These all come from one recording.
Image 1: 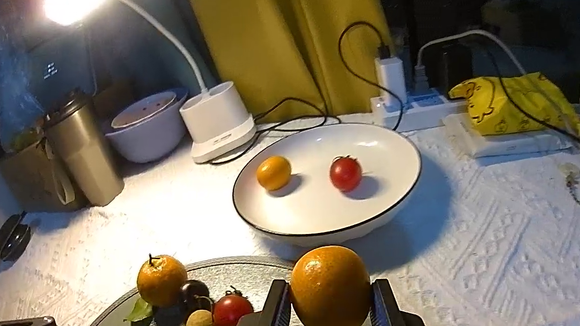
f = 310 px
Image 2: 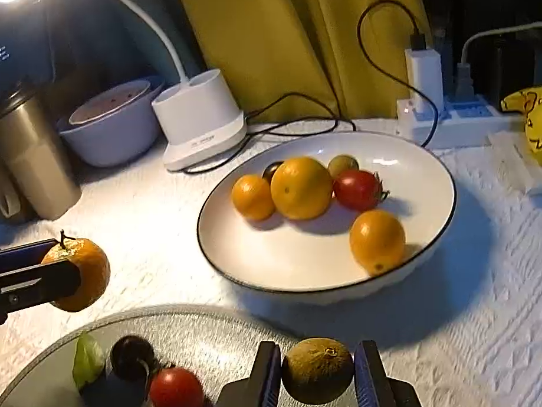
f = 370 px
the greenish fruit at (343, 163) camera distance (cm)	26.6
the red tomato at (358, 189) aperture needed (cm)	3.6
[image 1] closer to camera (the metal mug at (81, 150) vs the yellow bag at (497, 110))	yellow bag
